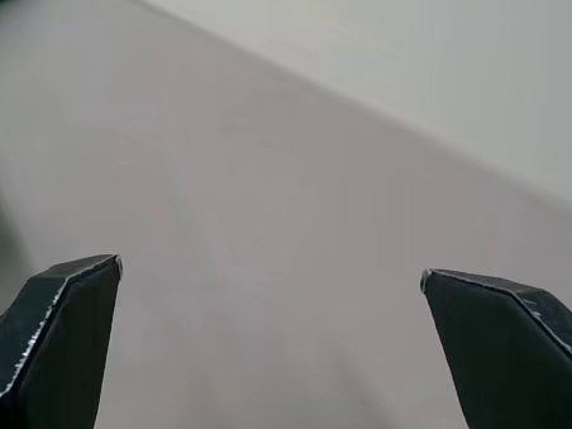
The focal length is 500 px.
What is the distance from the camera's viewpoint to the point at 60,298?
0.220ft

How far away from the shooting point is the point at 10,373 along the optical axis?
5.5 centimetres

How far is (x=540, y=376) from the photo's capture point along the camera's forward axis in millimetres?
70

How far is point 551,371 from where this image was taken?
0.223 feet

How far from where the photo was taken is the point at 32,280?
71 mm

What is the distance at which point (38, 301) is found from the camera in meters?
0.065

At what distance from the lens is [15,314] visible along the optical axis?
0.206ft

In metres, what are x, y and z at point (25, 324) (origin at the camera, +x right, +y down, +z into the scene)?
(-0.034, 0.014, 0.061)

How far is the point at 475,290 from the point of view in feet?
0.282

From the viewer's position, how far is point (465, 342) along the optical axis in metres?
0.089

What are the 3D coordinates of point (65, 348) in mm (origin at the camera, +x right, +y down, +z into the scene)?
(-30, 18, 65)
